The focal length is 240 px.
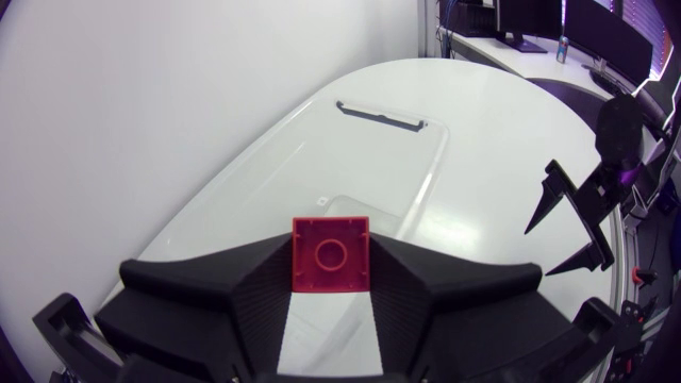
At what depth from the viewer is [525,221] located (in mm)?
312

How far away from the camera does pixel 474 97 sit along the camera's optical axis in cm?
58.5

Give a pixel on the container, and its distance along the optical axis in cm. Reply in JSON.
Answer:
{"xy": [362, 160], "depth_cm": 47.7}

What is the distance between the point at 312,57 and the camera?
0.663 metres

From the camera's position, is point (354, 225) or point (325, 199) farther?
point (325, 199)

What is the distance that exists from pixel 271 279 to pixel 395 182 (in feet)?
1.254

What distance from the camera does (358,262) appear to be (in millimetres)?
99

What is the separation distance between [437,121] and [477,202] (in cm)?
24.1

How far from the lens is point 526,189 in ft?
1.158

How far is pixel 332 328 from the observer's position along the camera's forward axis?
0.887 ft

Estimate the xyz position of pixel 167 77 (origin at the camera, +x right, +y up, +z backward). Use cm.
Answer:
(-30.9, 18.3, -35.5)

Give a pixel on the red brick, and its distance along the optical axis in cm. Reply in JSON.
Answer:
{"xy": [331, 253], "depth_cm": 10.1}

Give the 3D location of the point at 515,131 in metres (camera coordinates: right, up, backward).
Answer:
(0.460, 0.105, -0.466)

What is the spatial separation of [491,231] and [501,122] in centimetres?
33.3

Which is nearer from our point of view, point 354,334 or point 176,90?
point 354,334

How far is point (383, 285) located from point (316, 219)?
0.136 feet

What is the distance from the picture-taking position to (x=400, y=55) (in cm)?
115.5

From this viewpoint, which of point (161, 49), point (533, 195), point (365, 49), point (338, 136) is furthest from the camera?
point (365, 49)

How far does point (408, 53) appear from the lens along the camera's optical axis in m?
1.235
